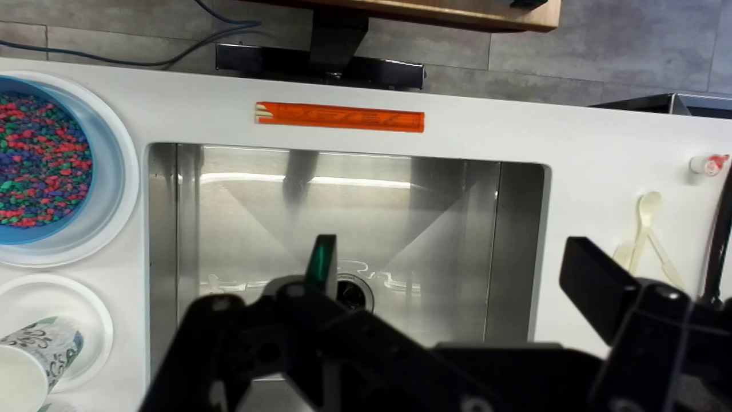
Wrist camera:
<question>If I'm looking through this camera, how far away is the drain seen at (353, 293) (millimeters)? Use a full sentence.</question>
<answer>In this image, the depth of the drain seen at (353, 293) is roughly 761 millimeters.</answer>
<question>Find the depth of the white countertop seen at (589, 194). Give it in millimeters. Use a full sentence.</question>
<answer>The distance between the lens and the white countertop seen at (589, 194) is 620 millimeters.</answer>
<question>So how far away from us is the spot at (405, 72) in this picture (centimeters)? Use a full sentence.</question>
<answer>Looking through the camera, the spot at (405, 72) is about 138.0 centimeters away.</answer>
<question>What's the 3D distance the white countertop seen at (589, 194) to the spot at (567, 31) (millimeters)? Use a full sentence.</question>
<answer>A string stretched from the white countertop seen at (589, 194) to the spot at (567, 31) would measure 1119 millimeters.</answer>
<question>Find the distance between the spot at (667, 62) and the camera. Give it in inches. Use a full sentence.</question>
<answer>Relative to the camera, the spot at (667, 62) sits at a depth of 61.8 inches.</answer>
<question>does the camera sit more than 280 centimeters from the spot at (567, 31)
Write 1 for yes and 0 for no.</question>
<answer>0</answer>
